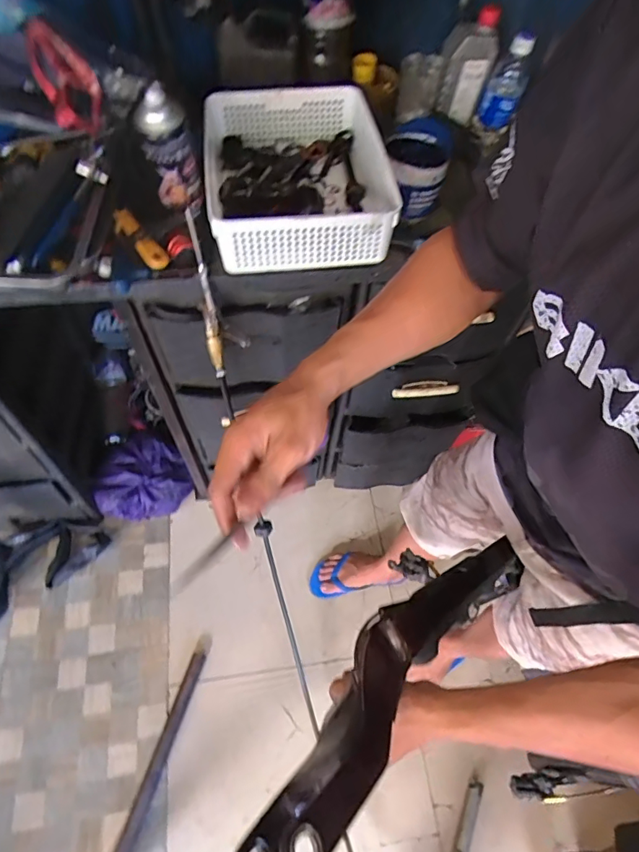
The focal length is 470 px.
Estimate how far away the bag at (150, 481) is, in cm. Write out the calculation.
Edges: (94, 487), (193, 487)
True span ≈ 28.6 cm
Apparent span = 193 − 94 = 99 px
Distance = focal length × true span ÷ apparent span = 470 × 28.6 ÷ 99 = 135.8 cm
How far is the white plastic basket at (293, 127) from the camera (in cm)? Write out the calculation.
Edges: (204, 194), (400, 194)
True span ≈ 29.1 cm
Apparent span = 400 − 204 = 196 px
Distance = focal length × true span ÷ apparent span = 470 × 29.1 ÷ 196 = 69.8 cm
